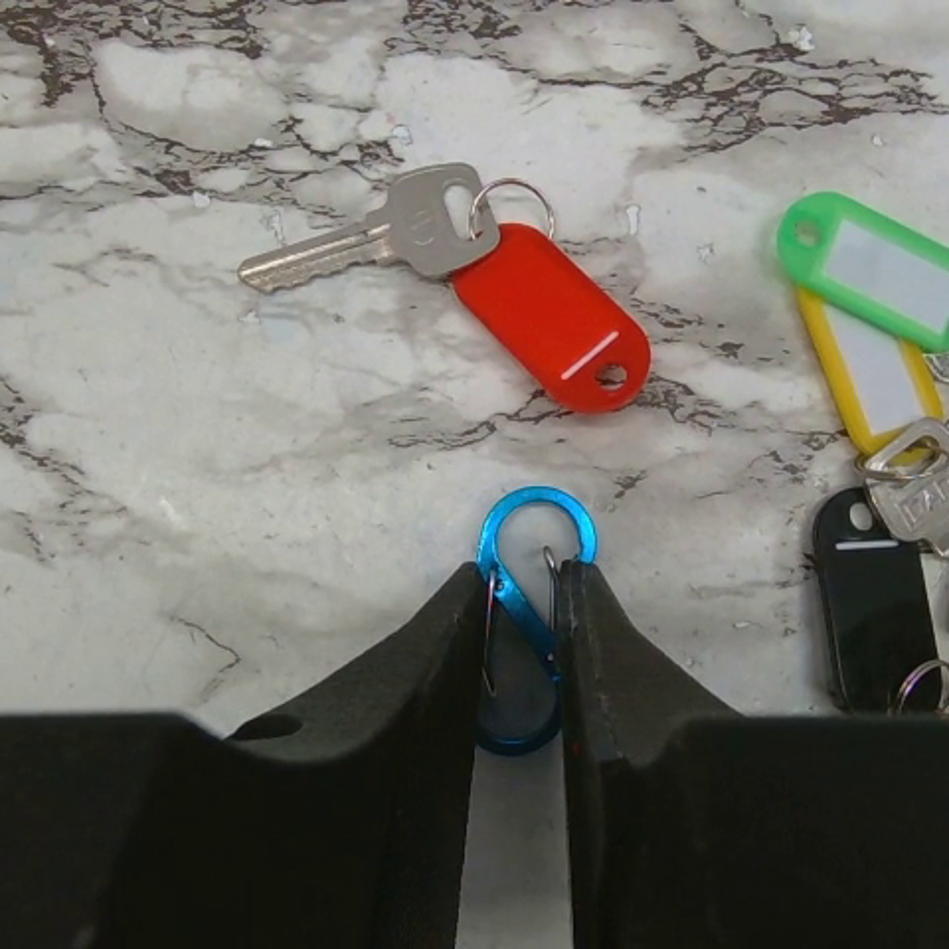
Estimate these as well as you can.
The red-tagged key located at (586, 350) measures 2 centimeters across.
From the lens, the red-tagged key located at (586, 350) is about 15 centimeters away.
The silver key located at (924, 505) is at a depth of 16 centimeters.
